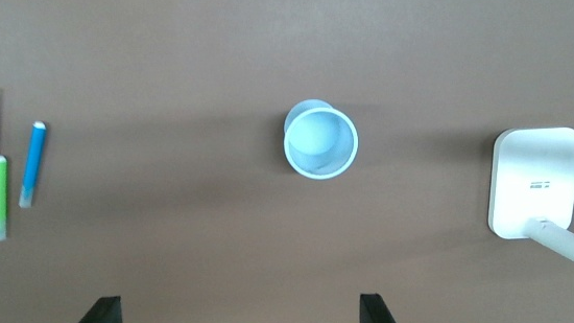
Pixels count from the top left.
Up or down in image to aim the gripper at the blue cup at 320,135 = Up.
fingertip plane to the blue cup at 320,135 = 16.6 in.
left or right from the fingertips to the blue cup at 320,135 = Right.
